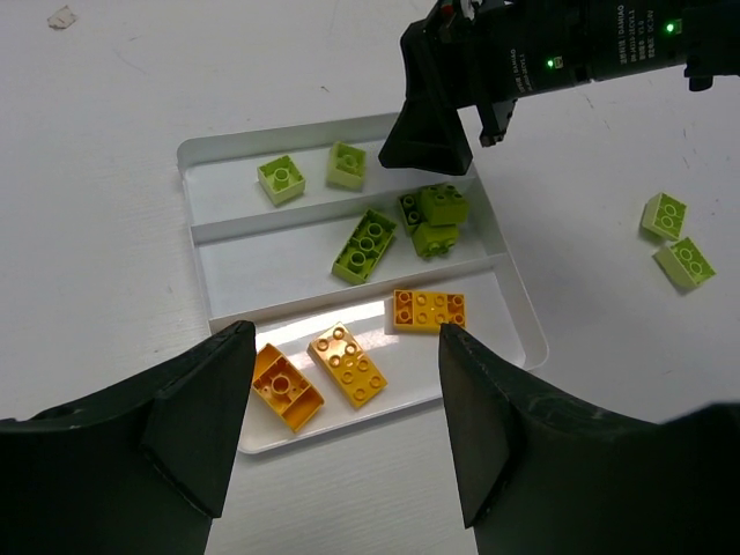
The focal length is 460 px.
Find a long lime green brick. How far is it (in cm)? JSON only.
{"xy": [682, 259], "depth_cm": 45.6}
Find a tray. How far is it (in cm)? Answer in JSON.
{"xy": [266, 257], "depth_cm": 39.8}
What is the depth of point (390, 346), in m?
0.39
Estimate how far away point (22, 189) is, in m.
0.38
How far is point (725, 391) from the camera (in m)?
0.44
